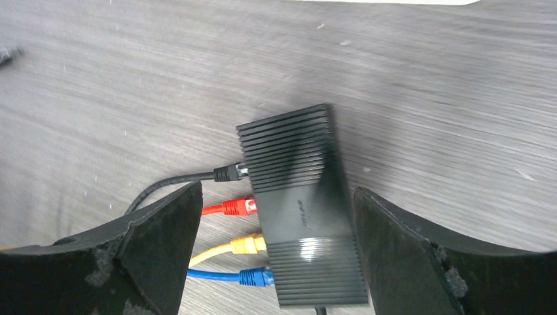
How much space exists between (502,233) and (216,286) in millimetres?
227

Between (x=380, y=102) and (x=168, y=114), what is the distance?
177 millimetres

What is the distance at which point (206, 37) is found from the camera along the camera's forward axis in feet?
0.756

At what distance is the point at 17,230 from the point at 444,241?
44.6 cm

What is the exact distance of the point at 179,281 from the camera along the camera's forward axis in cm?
11.8

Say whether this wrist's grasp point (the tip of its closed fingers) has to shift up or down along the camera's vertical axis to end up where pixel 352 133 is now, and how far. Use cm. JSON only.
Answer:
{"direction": "up", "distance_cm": 3.5}

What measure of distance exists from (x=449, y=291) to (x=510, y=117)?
0.535ft

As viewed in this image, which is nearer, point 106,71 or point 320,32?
point 320,32

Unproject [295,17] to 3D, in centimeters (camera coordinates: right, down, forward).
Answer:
(1.1, -10.4, 20.7)

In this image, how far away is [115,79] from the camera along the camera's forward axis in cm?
26.4

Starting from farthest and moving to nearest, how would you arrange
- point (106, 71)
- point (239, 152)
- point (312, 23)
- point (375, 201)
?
1. point (106, 71)
2. point (239, 152)
3. point (312, 23)
4. point (375, 201)

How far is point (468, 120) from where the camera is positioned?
182mm

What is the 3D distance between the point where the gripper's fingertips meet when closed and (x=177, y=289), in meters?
0.064

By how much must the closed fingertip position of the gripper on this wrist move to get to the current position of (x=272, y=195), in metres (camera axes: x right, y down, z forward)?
(-0.003, 0.009, 0.053)

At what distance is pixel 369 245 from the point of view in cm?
12.1

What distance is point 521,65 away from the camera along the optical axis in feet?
0.560

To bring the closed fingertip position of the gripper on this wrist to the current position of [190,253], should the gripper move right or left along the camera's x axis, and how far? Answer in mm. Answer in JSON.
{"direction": "left", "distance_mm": 39}

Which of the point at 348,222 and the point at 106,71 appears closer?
the point at 348,222

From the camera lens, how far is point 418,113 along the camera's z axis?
19.1 cm

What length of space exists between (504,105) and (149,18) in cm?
27.7

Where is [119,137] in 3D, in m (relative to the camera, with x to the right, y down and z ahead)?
(-0.154, -0.020, 0.271)

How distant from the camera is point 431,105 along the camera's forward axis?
18.8 centimetres

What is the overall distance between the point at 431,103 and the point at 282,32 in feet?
0.384

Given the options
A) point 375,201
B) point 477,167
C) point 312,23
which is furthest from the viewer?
point 312,23

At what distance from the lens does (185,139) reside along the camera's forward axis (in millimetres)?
249

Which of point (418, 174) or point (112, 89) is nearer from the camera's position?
point (418, 174)

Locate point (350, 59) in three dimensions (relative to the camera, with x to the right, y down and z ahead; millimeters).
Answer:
(49, -70, 200)
